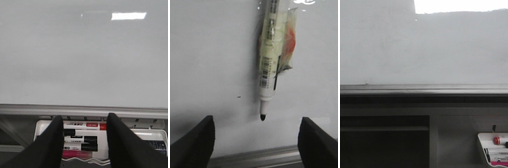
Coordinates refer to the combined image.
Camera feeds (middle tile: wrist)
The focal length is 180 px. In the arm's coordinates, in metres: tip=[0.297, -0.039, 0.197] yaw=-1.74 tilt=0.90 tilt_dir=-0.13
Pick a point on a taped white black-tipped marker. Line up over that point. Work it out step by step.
Taped white black-tipped marker: at (267, 67)
Where the gripper would land: (257, 151)
Error right in the picture ~ 0.008 m
Error up in the picture ~ 0.041 m
Picture right, in the arm's axes = (cos(yaw), sin(yaw)) = (cos(-1.74), sin(-1.74)) = (-0.168, -0.986)
Picture up, in the arm's axes = (-sin(yaw), cos(yaw)) = (0.986, -0.168)
Move = error right * picture right + error up * picture up = 0.008 * (-0.168, -0.986) + 0.041 * (0.986, -0.168) = (0.039, -0.015) m
Target = tip + move = (0.297, -0.039) + (0.039, -0.015) = (0.336, -0.054) m
Length of the move = sqrt(0.039**2 + (-0.015)**2) = 0.042 m
Lined up already (within 0.02 m)? 0.042 >= 0.02, so no
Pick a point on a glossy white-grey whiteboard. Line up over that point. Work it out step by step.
Glossy white-grey whiteboard: at (196, 64)
Where the gripper would land: (257, 151)
Error right in the picture ~ -0.051 m
Error up in the picture ~ 0.053 m
Picture right, in the arm's axes = (cos(yaw), sin(yaw)) = (cos(-1.74), sin(-1.74)) = (-0.168, -0.986)
Picture up, in the arm's axes = (-sin(yaw), cos(yaw)) = (0.986, -0.168)
Move = error right * picture right + error up * picture up = -0.051 * (-0.168, -0.986) + 0.053 * (0.986, -0.168) = (0.061, 0.041) m
Target = tip + move = (0.297, -0.039) + (0.061, 0.041) = (0.358, 0.002) m
Length of the move = sqrt(0.061**2 + 0.041**2) = 0.073 m
Lined up already (within 0.02 m)? 0.073 >= 0.02, so no
